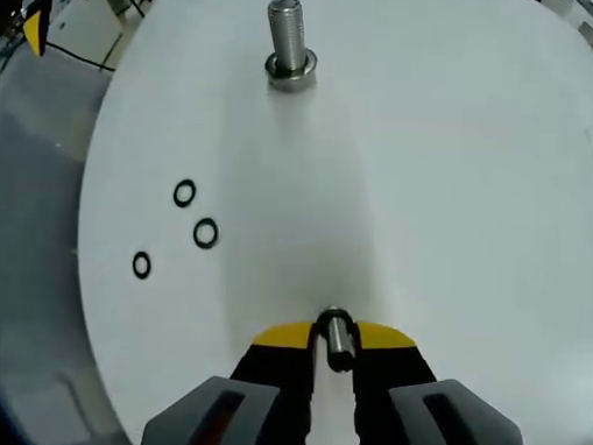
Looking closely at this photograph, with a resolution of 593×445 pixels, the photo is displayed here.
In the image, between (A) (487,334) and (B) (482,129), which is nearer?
(A) (487,334)

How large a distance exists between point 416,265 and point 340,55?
165 mm

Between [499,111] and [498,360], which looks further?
[499,111]

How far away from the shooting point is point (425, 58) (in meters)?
0.156

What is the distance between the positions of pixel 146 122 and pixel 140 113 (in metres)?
0.018

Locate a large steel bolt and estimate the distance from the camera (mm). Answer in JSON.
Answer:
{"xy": [287, 42], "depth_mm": 118}

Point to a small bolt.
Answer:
(337,337)

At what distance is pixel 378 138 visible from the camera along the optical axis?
5.73 inches

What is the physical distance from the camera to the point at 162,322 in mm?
138

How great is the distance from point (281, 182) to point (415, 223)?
3.27 inches

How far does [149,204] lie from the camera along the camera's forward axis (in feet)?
0.504

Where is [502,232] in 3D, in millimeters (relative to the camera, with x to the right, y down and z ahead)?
(138, 8, 125)

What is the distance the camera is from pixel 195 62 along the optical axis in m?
0.177

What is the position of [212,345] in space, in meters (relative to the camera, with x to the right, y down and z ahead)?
(-0.053, 0.074, 0.132)

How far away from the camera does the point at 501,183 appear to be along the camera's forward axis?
0.131 metres

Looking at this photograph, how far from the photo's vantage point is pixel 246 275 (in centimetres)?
13.8

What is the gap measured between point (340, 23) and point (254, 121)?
0.132m

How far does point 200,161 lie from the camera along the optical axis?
0.155 m

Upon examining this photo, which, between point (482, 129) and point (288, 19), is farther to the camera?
point (482, 129)
